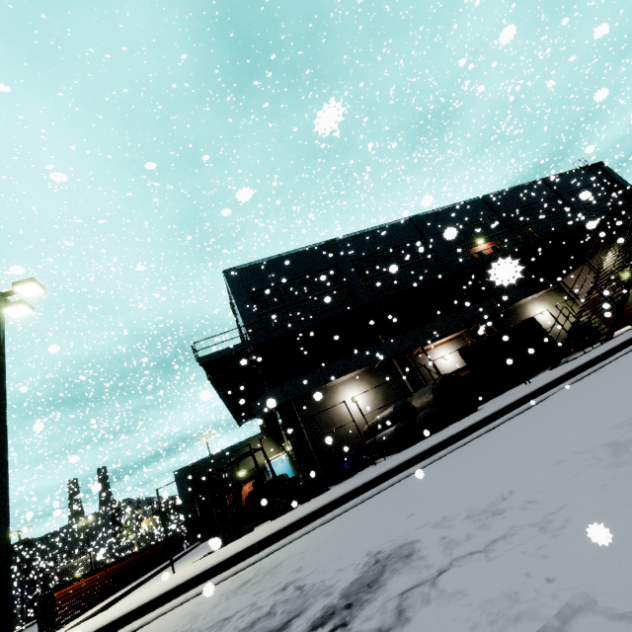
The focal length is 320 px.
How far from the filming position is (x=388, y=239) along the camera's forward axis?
25.6 meters

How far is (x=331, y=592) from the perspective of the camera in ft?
8.64

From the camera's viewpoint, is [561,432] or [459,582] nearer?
[459,582]

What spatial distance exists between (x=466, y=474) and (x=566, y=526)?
2.63 m

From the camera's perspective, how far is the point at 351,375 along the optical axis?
19.1 metres

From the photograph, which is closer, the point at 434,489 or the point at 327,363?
the point at 434,489

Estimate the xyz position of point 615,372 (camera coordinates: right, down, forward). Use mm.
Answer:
(6024, 1141, 6352)

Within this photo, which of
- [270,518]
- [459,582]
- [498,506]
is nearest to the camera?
[459,582]

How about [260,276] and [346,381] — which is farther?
[260,276]

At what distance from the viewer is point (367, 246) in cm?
2502

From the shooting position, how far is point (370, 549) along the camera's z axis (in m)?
3.19

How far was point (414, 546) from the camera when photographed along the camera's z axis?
2.71m

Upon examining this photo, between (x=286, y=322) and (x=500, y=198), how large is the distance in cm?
2367

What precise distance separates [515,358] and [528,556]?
463 inches

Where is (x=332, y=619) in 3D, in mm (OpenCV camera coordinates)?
(111, 2065, 2148)

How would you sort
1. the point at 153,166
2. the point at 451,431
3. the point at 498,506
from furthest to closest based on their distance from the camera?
the point at 451,431
the point at 153,166
the point at 498,506

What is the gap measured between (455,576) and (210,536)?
78.8 feet

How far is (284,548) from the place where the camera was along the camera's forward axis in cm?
552

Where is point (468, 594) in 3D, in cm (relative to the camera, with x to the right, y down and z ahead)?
(82, 149, 169)

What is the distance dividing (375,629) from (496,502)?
61.9 inches

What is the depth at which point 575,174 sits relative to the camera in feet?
106

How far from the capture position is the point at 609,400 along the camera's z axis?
14.2 ft

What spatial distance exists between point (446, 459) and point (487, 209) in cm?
2858
